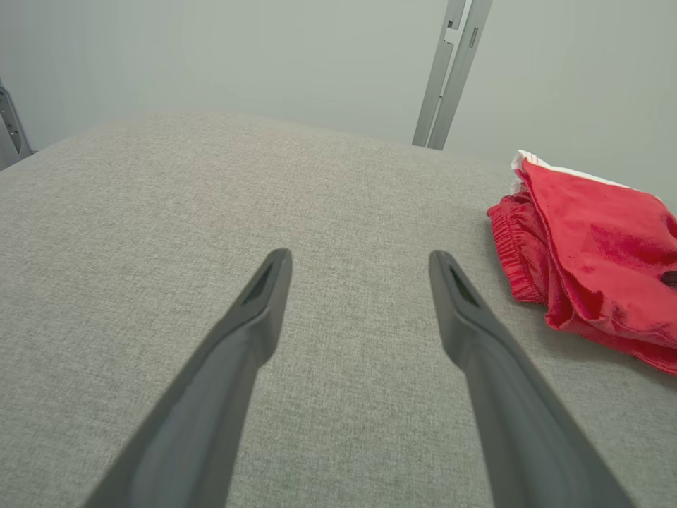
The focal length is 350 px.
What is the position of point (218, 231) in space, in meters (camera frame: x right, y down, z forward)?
(-0.091, -0.018, 0.263)

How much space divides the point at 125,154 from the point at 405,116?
0.586 metres

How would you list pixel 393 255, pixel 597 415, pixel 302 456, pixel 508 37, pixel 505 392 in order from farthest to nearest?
pixel 508 37, pixel 393 255, pixel 597 415, pixel 302 456, pixel 505 392

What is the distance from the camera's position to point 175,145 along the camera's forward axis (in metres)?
0.367

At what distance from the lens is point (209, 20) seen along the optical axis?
683mm

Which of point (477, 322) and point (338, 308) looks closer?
point (477, 322)

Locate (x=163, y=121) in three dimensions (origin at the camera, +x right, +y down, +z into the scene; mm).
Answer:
(-218, -167, 424)

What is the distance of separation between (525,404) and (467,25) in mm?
768

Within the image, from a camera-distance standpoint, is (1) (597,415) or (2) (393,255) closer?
(1) (597,415)

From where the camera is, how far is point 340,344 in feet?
0.673

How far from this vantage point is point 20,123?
870 millimetres

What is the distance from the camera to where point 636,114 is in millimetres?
678

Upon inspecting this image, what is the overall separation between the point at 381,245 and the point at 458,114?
23.63 inches

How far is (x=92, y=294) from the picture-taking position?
212mm

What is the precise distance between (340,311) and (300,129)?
305 mm

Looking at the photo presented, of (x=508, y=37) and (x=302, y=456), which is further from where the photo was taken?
(x=508, y=37)

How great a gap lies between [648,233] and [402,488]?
0.243 metres

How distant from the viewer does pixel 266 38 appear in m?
0.692

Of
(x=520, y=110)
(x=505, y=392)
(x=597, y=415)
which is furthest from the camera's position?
(x=520, y=110)

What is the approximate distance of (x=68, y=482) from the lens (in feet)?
0.494

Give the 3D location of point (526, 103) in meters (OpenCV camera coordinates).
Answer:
(0.402, -0.323, 0.699)

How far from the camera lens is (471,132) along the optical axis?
29.70 inches

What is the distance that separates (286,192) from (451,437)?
0.753 ft
